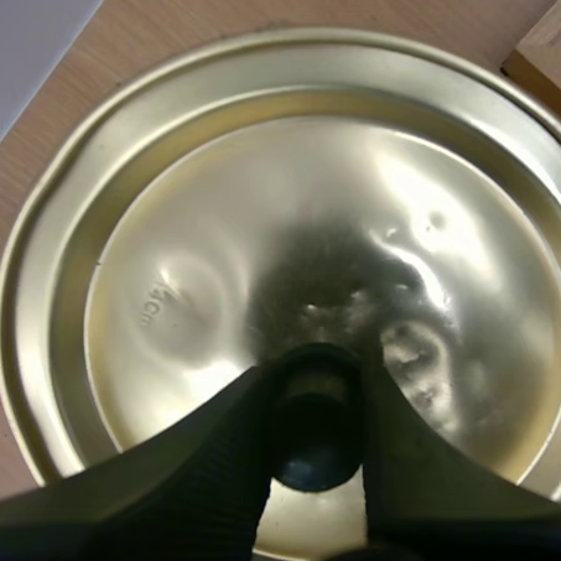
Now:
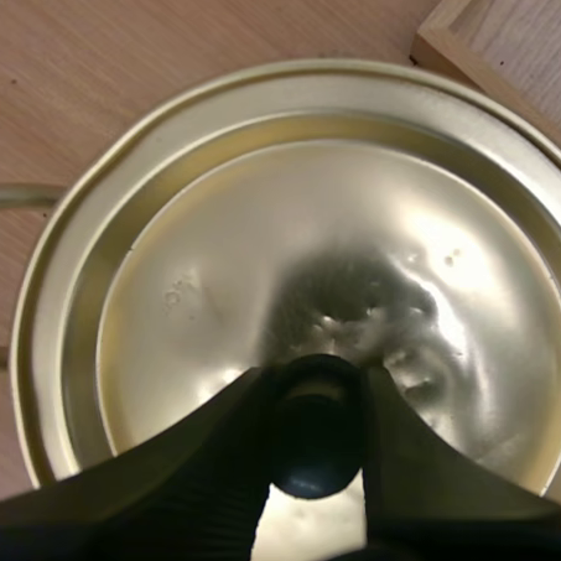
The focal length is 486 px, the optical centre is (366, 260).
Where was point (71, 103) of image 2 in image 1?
hidden
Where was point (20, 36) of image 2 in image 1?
[126, 42]
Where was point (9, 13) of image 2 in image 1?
[118, 20]
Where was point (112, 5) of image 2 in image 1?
[211, 12]
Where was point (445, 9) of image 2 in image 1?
[546, 25]
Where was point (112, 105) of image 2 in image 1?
hidden
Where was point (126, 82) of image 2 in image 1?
hidden
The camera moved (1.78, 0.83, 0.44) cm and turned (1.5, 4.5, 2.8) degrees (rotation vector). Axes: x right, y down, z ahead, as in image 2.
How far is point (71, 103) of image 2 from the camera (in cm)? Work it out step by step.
In image 1: hidden, so can't triangulate
Depth ≈ 19.9 cm
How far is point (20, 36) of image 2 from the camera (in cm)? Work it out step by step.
In image 1: (126, 42)
Lens distortion: small
Without the rotation = (126, 42) rotated by (-1.5, -4.5, -2.8) degrees = (69, 61)
Shift in x = 69 - 20 = 49 px
Pixels from centre = 69 - 366 = -297 px
Depth = (focal length × move right - pixels from centre × move ahead) / shift = (486 × 1.78 - (-297) × 0.44) / 49 = (865.08 - (-130.68)) / 49 = 995.76 / 49 = 20.3 cm
